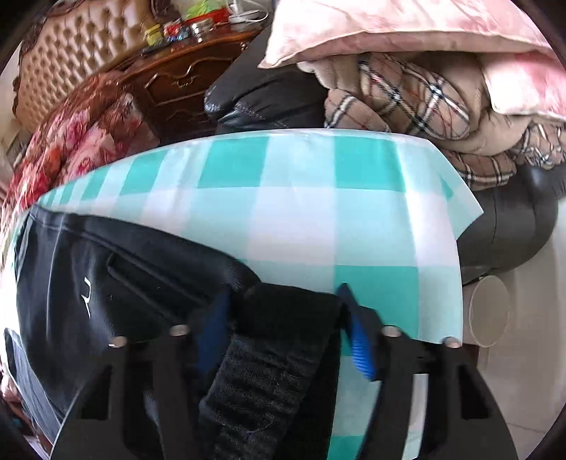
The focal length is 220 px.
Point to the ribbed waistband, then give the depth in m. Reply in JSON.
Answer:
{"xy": [268, 360], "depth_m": 0.090}

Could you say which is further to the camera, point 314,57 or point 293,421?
point 314,57

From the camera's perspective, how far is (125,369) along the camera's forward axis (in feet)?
0.16

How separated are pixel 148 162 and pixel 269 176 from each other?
143 millimetres

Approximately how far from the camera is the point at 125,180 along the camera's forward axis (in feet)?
0.62

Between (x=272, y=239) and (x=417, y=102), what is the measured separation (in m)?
0.28

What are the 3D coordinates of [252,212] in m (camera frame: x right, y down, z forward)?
(-0.022, -0.015, 0.148)

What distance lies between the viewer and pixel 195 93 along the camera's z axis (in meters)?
0.63

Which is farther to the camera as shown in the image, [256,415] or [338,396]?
[338,396]

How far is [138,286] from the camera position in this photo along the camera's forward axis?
0.12 metres

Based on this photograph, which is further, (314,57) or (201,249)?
(314,57)

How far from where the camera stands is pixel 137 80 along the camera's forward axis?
52.4cm

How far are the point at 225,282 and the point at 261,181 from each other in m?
0.08

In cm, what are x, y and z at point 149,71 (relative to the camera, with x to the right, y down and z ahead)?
(-48.6, -58.7, 50.4)

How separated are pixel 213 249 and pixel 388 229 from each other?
0.11m

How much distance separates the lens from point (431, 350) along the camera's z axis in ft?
0.21

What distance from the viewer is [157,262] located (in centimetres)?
12.3

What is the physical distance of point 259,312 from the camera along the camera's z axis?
4.10 inches
